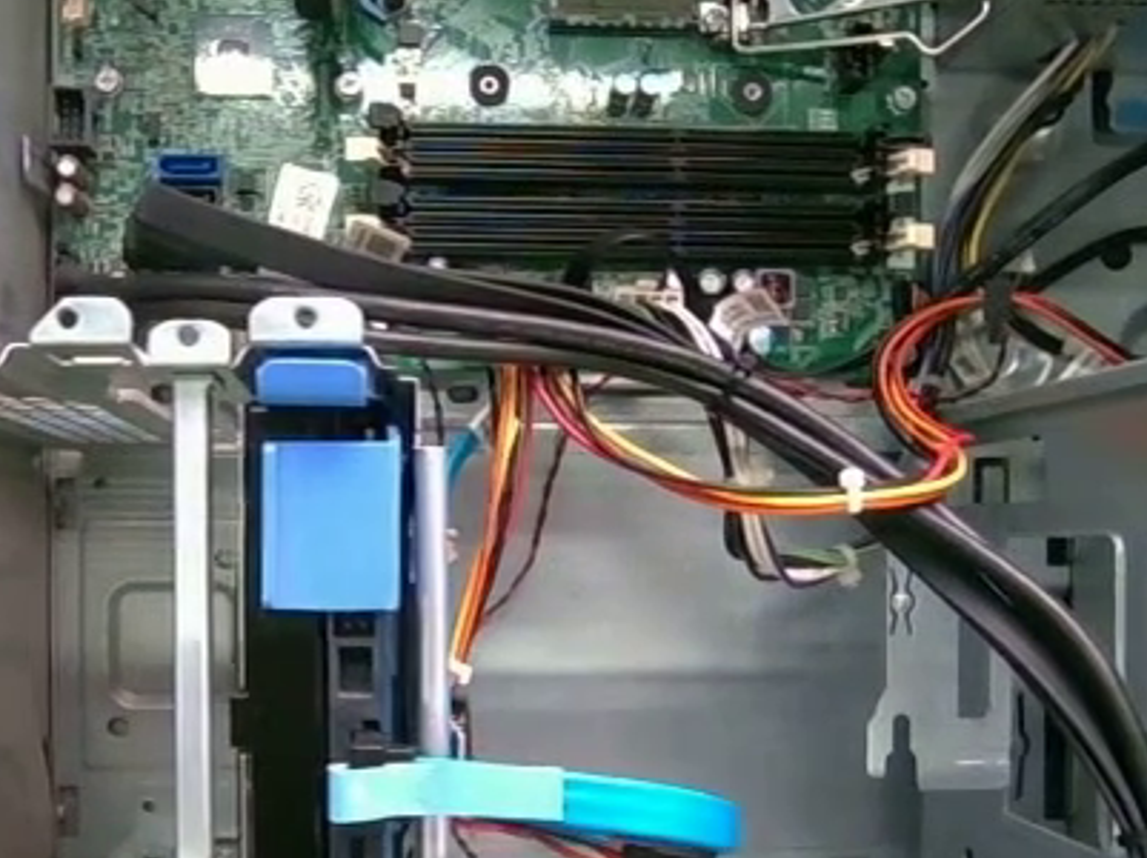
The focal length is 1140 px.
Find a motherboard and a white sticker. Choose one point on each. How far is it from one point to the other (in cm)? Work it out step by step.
Motherboard: pixel (447, 64), depth ≈ 31.4 cm
White sticker: pixel (301, 204), depth ≈ 24.3 cm
Gap across the image ≈ 7.0 cm
Depth gap = 31.4 - 24.3 = 7.1 cm
Distance = sqrt(gap across the image^2 + depth gap^2) = sqrt(7.0^2 + 7.1^2) = 10.0 cm
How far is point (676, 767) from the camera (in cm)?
33.6
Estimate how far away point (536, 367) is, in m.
0.259
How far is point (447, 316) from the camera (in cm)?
24.5
